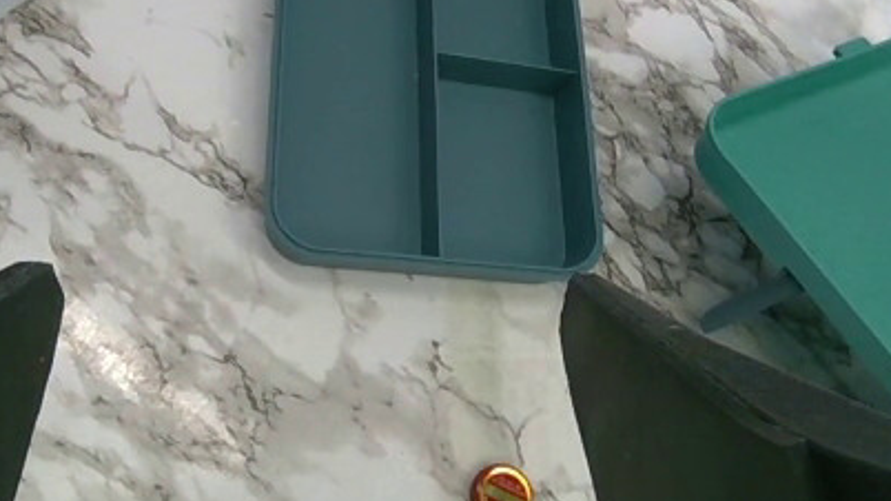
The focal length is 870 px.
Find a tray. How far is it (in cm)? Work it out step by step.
Location: (428, 116)
Endpoints: (273, 58), (583, 74)
Size in pixels = sqrt((583 - 273)^2 + (74 - 58)^2) = 310 px
True size ≈ 15.4 cm
Distance from the camera = focal length * true size / size in pixels = 870 * 15.4 / 310 = 43.2 cm
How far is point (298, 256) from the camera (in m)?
0.374
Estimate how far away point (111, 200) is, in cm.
37.7
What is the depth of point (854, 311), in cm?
32.1
